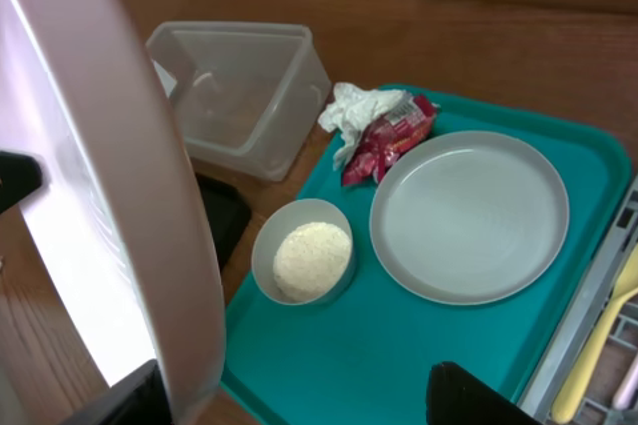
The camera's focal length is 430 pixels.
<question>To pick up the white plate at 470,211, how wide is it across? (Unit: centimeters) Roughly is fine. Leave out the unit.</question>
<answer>19</answer>
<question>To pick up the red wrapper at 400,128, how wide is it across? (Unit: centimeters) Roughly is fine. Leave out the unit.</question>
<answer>5</answer>
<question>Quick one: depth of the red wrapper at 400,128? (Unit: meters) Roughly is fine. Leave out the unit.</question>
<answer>0.46</answer>
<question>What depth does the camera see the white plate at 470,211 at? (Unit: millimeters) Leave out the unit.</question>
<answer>439</answer>
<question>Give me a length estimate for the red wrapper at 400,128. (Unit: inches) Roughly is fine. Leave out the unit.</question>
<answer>5</answer>
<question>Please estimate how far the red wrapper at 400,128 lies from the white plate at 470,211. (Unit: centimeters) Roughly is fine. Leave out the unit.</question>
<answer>11</answer>
